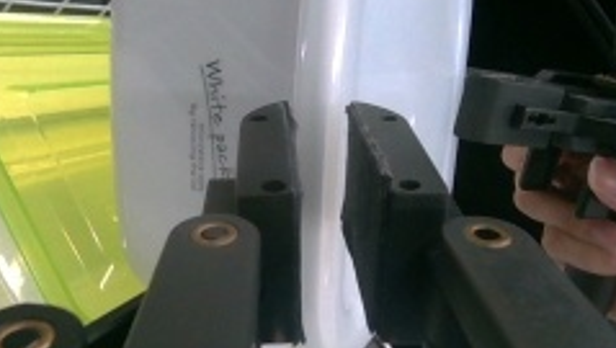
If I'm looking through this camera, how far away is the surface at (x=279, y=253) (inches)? 3 inches from the camera.
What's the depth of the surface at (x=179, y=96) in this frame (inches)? It's 6 inches away.
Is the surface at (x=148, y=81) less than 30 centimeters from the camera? yes
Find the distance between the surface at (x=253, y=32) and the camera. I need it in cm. Roughly 14 centimeters from the viewpoint.
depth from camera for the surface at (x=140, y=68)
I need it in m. Close to 0.17 meters.
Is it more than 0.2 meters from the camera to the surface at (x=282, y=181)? no
